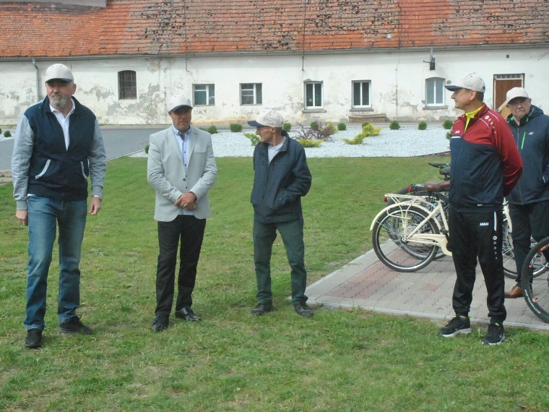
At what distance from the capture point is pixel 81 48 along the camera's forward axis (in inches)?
1585

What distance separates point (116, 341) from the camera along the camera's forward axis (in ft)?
19.9

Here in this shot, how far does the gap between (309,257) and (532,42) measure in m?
31.1

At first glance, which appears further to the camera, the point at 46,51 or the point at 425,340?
the point at 46,51

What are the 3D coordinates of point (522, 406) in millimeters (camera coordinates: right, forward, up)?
(1431, 4637, -1156)

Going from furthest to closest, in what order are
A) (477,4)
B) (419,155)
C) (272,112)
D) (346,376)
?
(477,4)
(419,155)
(272,112)
(346,376)

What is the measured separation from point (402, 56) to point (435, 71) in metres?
1.72

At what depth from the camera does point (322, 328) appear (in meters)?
6.37

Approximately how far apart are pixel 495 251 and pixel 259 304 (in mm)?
2094

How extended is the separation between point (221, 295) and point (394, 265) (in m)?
2.04

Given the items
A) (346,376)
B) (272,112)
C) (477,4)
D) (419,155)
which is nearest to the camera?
(346,376)

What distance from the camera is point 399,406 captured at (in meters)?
4.67

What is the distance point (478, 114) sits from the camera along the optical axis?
582 centimetres

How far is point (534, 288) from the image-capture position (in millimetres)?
6572

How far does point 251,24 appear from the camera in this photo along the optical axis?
130ft

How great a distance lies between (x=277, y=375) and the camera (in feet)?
17.2

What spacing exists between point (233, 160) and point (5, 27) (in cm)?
2650

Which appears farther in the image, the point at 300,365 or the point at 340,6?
the point at 340,6

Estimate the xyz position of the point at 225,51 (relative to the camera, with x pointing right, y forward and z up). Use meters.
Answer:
(-2.42, 39.14, 7.53)

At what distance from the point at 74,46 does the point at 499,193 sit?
37.3m

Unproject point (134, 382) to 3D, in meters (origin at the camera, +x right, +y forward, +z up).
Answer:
(-0.91, 5.19, -1.14)

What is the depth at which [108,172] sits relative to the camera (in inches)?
732

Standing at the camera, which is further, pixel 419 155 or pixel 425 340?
pixel 419 155
